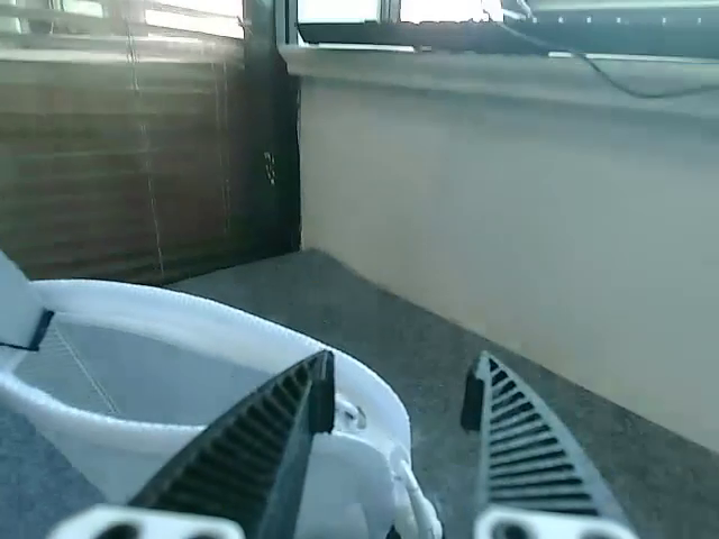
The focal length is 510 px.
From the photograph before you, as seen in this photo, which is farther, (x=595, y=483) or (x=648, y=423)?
(x=648, y=423)

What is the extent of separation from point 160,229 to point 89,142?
124mm

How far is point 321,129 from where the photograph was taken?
621 millimetres

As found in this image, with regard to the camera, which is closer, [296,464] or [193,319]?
[296,464]

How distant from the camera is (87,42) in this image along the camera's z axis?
0.521 m

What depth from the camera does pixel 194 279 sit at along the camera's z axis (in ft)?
2.057

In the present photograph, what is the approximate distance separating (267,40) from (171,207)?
233 mm

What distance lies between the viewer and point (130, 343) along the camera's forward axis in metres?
0.165

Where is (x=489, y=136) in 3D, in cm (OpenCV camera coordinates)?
(10.1, -11.7, 44.3)

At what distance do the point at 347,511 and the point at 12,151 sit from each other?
1.822ft

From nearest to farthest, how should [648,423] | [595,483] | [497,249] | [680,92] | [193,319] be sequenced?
[595,483] < [193,319] < [680,92] < [648,423] < [497,249]

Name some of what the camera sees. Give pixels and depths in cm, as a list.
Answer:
- pouch (170, 338): 16.1 cm

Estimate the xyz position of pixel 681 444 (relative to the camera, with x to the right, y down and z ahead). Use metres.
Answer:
(0.235, 0.133, 0.388)

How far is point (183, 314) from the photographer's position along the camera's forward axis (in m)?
0.159

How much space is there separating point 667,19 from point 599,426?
0.293 m

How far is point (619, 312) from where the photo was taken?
0.406m

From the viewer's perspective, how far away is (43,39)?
0.497 meters

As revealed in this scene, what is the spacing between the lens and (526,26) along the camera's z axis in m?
0.349
